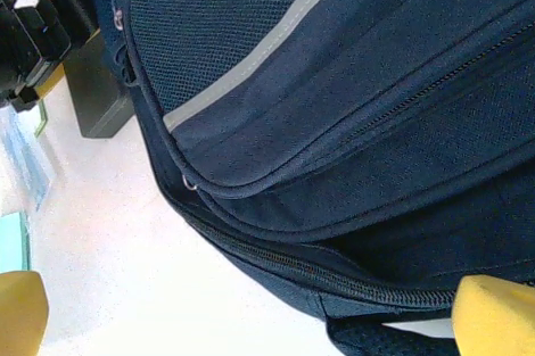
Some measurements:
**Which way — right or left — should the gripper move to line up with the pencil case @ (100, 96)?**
left

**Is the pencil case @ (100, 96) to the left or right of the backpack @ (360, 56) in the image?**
left

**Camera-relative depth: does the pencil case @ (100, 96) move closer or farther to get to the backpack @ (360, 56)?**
closer

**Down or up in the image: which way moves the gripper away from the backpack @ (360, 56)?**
down

